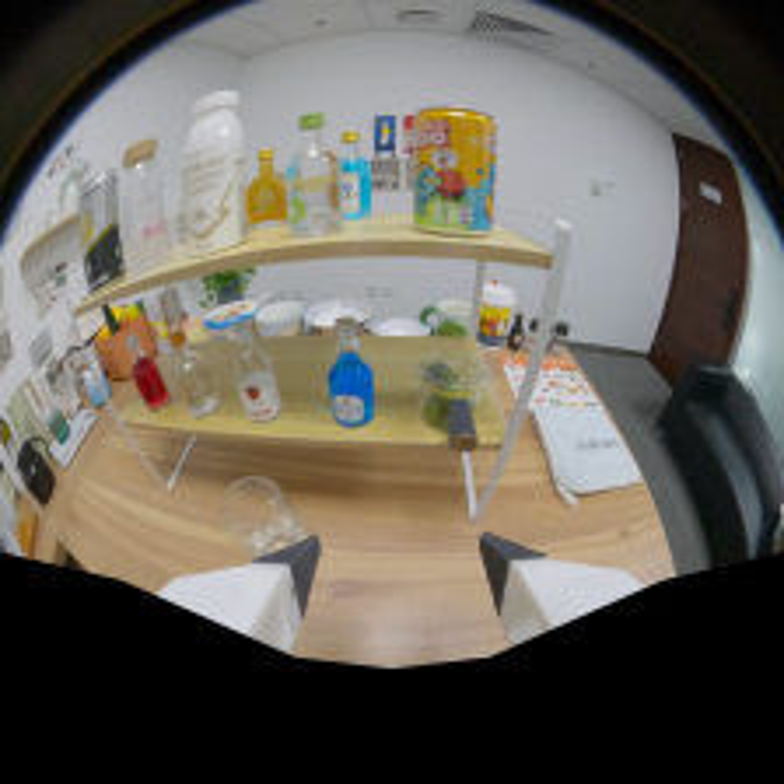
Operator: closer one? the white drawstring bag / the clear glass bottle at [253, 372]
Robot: clear glass bottle
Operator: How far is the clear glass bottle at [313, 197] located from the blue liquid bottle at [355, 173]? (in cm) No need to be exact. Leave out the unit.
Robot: 10
